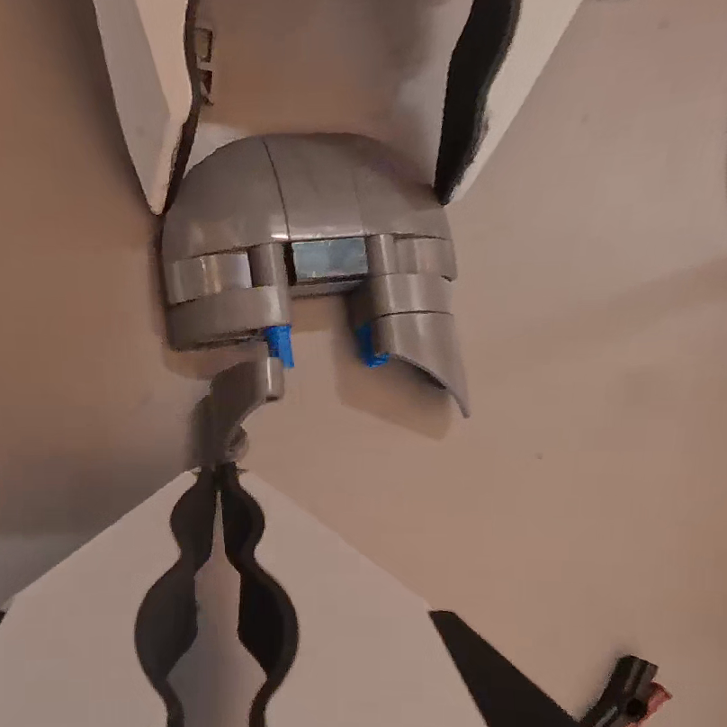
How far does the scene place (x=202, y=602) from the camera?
0.494ft

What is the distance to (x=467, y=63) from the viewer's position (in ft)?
0.515

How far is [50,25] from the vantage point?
0.506 feet

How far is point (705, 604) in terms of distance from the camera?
0.203 meters

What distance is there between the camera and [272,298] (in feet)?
0.488

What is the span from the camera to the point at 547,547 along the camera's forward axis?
0.186m

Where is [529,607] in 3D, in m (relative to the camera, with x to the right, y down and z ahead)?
(0.041, 0.062, 0.182)

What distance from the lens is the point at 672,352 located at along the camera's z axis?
0.206m

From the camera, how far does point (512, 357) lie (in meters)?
0.188

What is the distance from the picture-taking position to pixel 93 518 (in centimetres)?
14.3

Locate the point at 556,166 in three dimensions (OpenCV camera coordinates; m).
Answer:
(0.042, -0.042, 0.198)

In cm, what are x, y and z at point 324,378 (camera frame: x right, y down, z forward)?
(-1.0, 0.5, 16.8)
